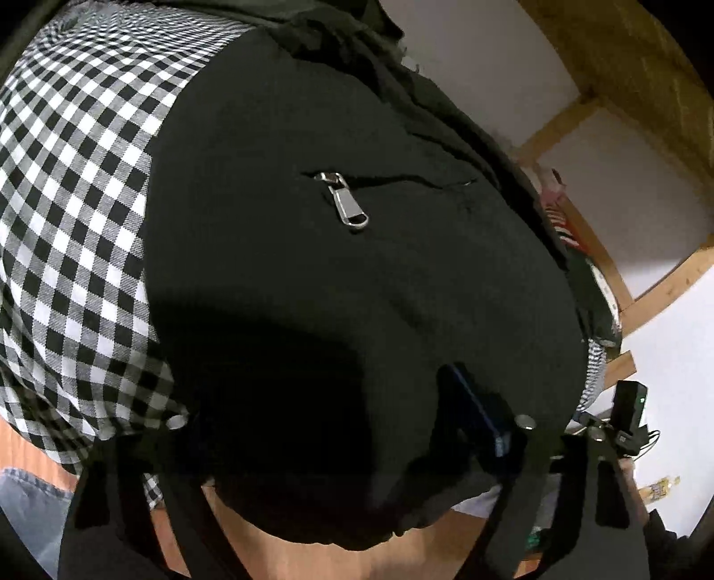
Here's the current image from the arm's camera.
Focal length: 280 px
Out of the point at (508, 121) and the point at (565, 227), which is closer in? Return JSON.

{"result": "point at (565, 227)"}

What's the camera's distance to the point at (535, 151), in mm? Return JSON.

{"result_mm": 1127}

closer to camera: the point at (475, 99) or the point at (526, 142)? Return JSON.

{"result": "point at (475, 99)"}

How far does the camera sit from the point at (525, 138), in mm? Return JSON.

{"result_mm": 1138}

More than 500 mm between the camera and the point at (486, 109)? Return JSON.

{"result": true}

How far is it from the point at (535, 151) over to the point at (475, 99), in mm? Return JSON.

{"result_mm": 470}

